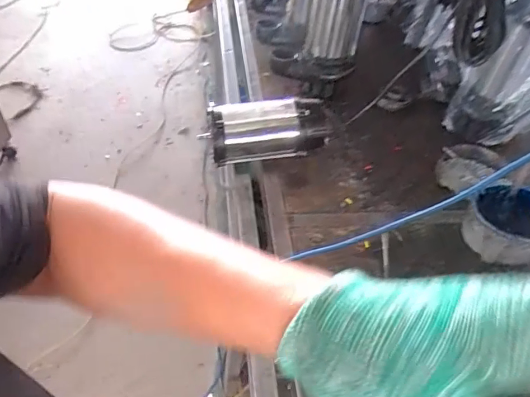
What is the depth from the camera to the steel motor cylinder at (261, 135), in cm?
99.4
